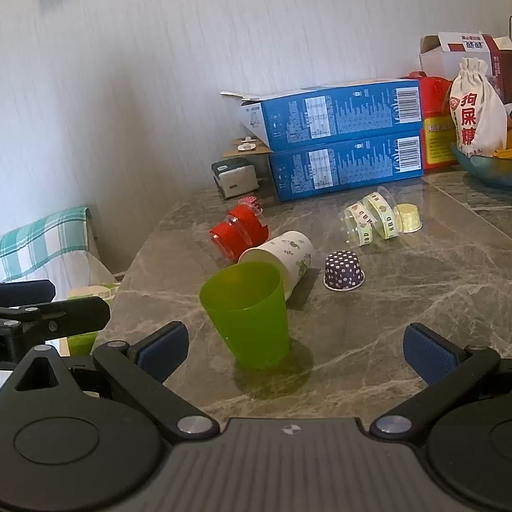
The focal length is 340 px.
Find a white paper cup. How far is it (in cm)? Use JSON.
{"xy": [289, 252], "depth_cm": 37.6}
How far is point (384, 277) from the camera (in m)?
0.390
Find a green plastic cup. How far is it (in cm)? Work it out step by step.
Location: (248, 283)
Edge pixels: (238, 264), (250, 368)
Span in the image = √((250 - 238)² + (368 - 264)²) = 105 px
Actual span ≈ 9.8 cm
Distance = focal length · actual span / span in the image = 340 · 9.8 / 105 = 31.7 cm
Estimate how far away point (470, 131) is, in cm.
51.1
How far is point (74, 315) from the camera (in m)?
0.143
